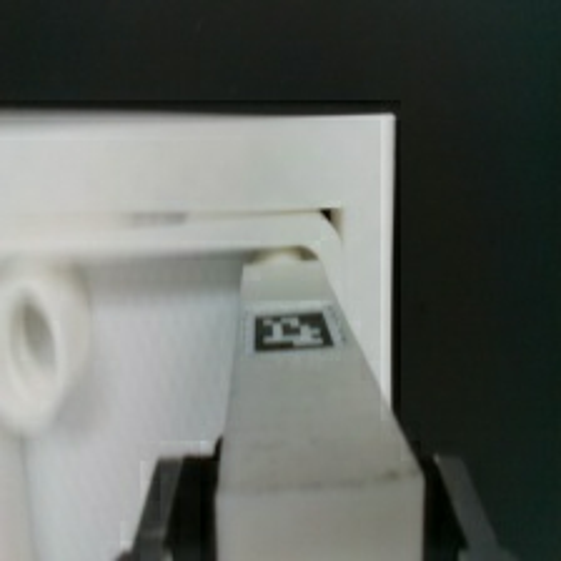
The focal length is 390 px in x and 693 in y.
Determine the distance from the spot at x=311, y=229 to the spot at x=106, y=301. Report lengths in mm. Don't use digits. Ninety-seven millimetres
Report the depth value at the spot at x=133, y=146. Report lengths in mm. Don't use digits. One hundred fifty-two millimetres
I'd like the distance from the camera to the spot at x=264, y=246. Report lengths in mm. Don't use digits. One hundred sixty-three millimetres
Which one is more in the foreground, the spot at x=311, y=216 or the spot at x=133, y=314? The spot at x=311, y=216
